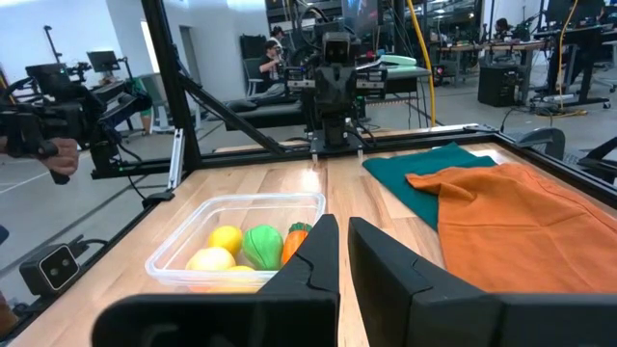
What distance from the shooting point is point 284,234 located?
0.45 m

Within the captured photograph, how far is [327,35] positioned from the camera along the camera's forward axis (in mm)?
553

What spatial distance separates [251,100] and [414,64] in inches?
23.94

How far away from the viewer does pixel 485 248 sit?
1.206 feet

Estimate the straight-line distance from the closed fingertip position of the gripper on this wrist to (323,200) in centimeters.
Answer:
30.6

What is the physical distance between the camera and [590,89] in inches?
150.55

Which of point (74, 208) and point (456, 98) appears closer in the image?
point (74, 208)

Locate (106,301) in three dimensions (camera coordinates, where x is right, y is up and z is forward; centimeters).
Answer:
(-23.6, -14.7, 36.6)

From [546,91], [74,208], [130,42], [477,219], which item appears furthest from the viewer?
[130,42]

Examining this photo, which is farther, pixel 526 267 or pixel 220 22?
pixel 220 22

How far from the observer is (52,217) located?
2.53 metres

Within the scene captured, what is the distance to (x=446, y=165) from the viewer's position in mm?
614

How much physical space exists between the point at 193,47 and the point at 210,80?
55.7cm

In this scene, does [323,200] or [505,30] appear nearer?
[323,200]

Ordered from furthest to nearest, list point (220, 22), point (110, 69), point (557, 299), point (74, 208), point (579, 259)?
point (220, 22) > point (110, 69) > point (74, 208) > point (579, 259) > point (557, 299)

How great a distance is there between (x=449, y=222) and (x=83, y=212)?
2.96 meters

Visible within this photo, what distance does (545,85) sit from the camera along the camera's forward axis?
3.70m

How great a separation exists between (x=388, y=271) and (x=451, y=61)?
5.49 m

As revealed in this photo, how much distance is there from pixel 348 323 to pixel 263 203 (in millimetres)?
207

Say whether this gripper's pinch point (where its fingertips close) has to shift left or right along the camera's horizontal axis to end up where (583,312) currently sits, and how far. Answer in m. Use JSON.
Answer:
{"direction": "right", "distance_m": 0.022}

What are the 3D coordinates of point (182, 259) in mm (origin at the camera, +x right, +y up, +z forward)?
(-141, -95, 356)

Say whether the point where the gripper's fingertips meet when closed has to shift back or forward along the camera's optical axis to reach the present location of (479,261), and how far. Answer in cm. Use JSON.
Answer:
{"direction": "forward", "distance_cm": 24.0}

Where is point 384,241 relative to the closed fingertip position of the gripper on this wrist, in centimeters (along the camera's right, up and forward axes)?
(1.0, 0.1, -2.5)

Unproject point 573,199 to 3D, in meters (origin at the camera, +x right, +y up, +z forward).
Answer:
(0.373, -0.032, 0.433)

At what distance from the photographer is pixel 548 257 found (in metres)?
0.34

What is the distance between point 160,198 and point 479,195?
0.57 meters

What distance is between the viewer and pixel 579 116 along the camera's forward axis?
3.36 m
